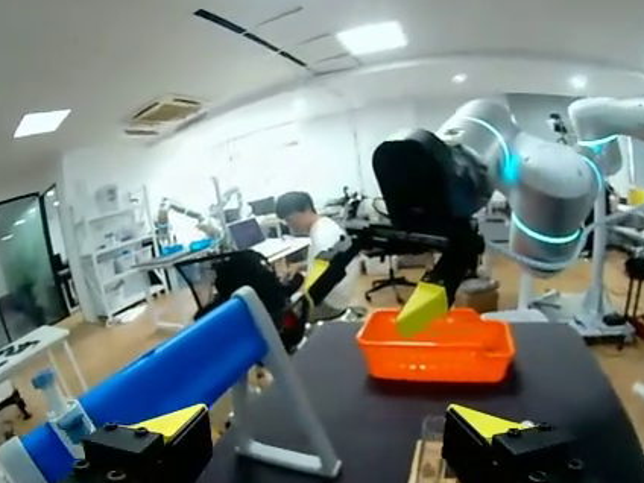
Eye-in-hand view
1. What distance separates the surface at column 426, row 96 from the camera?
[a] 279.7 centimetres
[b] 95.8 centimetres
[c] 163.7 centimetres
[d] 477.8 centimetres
d
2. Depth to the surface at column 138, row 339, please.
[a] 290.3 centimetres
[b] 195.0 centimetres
a
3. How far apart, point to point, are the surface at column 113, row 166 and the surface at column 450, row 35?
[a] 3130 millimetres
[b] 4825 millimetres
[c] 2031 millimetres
b
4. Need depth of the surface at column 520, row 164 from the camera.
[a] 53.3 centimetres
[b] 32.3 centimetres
b
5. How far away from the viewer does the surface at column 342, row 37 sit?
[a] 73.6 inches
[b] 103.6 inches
b
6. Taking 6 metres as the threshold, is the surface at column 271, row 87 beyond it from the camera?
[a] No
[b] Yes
a
